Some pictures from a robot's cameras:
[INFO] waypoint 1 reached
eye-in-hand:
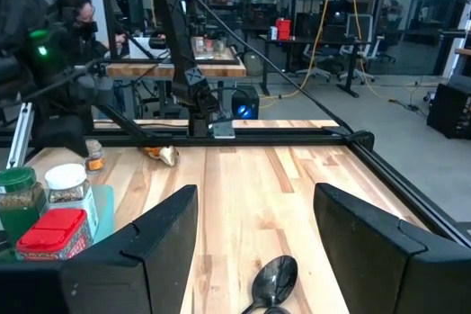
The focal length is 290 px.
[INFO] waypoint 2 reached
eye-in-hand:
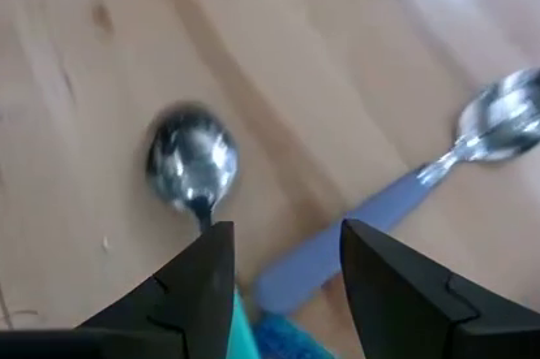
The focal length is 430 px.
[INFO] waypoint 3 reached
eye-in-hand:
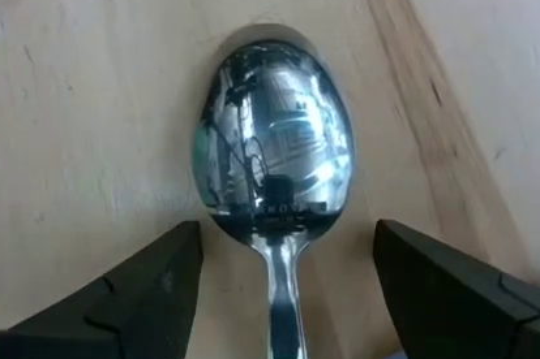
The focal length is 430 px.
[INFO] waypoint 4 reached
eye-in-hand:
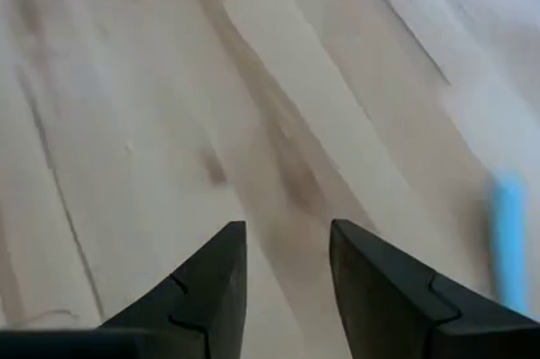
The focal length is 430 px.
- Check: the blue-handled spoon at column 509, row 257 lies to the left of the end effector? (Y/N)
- N.
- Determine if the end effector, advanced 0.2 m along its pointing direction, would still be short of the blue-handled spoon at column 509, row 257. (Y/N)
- N.
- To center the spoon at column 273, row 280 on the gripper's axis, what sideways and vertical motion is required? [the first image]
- 0.035 m to the right / 0.207 m down.
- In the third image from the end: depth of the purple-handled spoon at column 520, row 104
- 0.207 m.
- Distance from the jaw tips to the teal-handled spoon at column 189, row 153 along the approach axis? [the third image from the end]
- 0.085 m.
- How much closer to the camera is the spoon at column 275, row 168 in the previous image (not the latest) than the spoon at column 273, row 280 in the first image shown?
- 0.254 m.
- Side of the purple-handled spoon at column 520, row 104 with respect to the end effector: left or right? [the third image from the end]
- Right.
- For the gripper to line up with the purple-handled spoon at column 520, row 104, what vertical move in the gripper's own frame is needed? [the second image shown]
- 0.015 m up.
